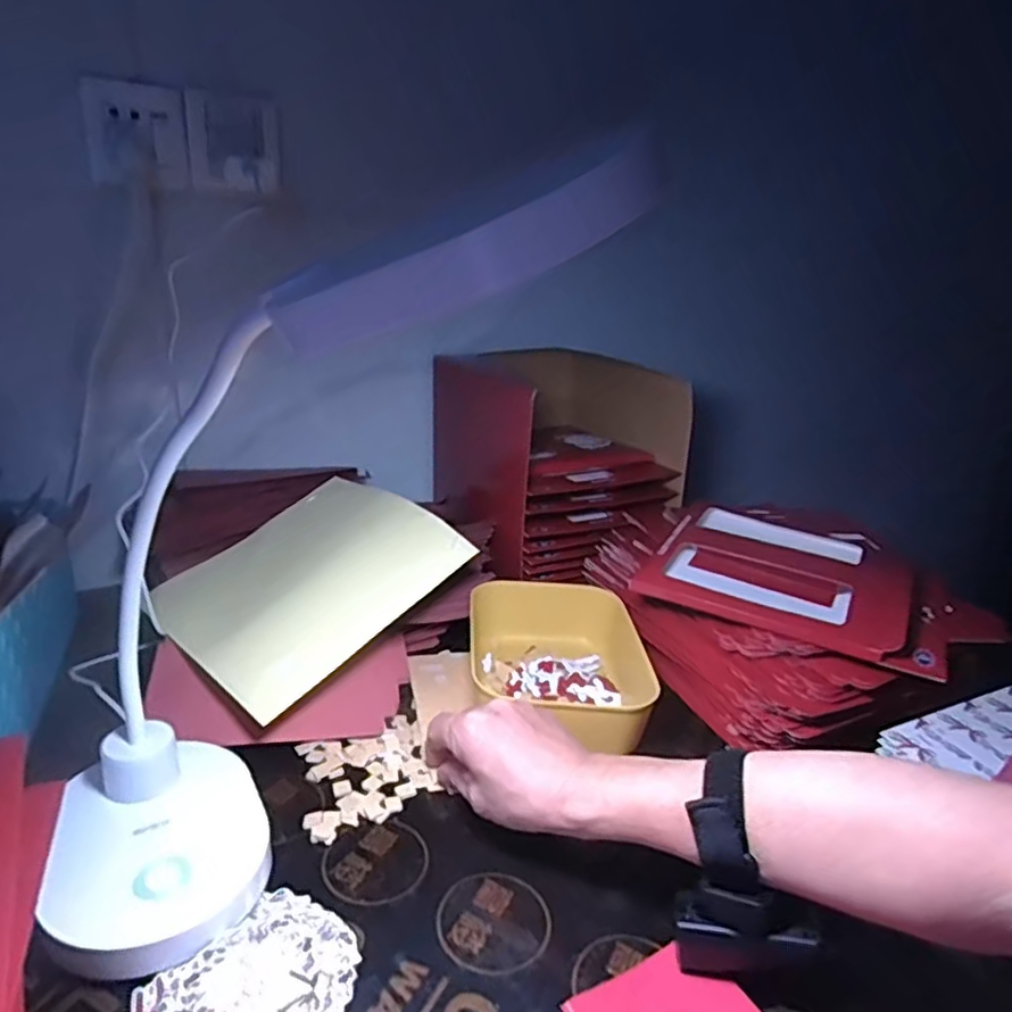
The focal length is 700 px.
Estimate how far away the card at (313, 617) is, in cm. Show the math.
Edge pixels: (199, 669), (407, 499)
Actual span ≈ 23.1 cm
Apparent span = √((407 - 199)² + (669 - 499)²) = 269 px
Distance from the camera = focal length × actual span / apparent span = 700 × 23.1 / 269 = 60.1 cm
